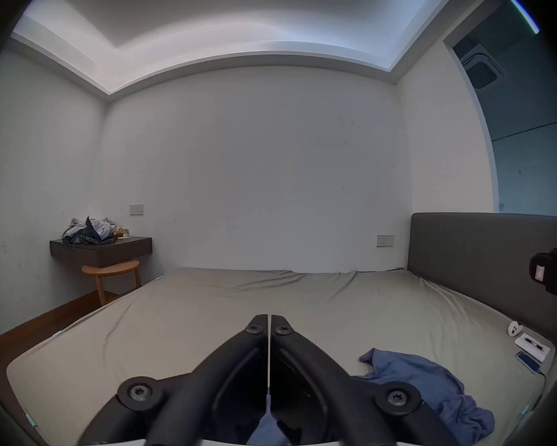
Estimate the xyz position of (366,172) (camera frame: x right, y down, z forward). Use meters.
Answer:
(0.725, -0.422, 1.417)

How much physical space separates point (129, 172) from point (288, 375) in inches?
79.24

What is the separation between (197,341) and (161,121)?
1.802m

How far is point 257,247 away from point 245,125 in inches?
38.78

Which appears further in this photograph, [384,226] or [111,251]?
[384,226]

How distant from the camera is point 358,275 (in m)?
1.323

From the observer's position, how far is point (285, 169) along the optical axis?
140.6cm

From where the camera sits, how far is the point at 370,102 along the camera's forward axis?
55.11 inches

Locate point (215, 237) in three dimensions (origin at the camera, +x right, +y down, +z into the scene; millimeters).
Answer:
(-491, 113, 1411)

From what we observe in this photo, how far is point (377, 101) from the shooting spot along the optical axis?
55.10 inches

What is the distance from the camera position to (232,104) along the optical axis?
4.530ft

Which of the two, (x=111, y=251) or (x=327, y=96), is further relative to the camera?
(x=327, y=96)

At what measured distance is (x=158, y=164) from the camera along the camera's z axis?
138.3 cm

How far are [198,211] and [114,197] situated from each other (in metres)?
1.005

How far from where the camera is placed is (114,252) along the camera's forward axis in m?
0.952

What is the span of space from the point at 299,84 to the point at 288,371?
6.129 ft

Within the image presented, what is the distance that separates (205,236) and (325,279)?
3.178ft

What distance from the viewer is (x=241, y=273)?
134.4 cm

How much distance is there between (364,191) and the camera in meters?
1.421

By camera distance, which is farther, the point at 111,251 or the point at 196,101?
the point at 196,101

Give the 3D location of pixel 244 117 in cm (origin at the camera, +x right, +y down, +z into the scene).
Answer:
(-27.4, -88.0, 138.7)
